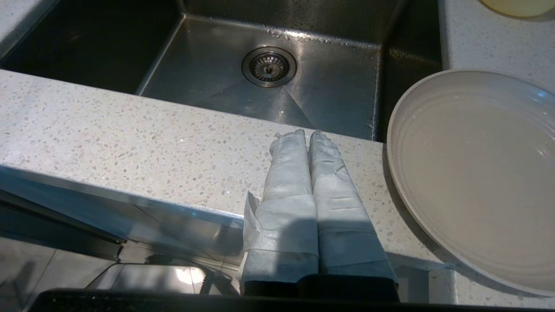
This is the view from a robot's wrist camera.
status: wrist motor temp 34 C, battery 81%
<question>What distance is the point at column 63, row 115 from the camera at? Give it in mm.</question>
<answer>roughly 273 mm</answer>
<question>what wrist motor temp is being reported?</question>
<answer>The wrist motor temp is reported as 34 C.</answer>
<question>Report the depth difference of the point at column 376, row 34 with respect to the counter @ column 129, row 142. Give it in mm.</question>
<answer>roughly 330 mm</answer>
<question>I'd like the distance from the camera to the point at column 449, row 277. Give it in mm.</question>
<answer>roughly 217 mm</answer>
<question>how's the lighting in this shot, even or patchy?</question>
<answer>It's patchy, with bright areas on the countertop and dark shadows in places.</answer>
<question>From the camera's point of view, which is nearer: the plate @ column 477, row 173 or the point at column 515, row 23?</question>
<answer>the plate @ column 477, row 173</answer>
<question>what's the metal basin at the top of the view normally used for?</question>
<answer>It's a sink, normally used for washing dishes and draining water.</answer>
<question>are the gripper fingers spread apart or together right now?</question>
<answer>They're together, or very nearly so, with nothing visible held between them.</answer>
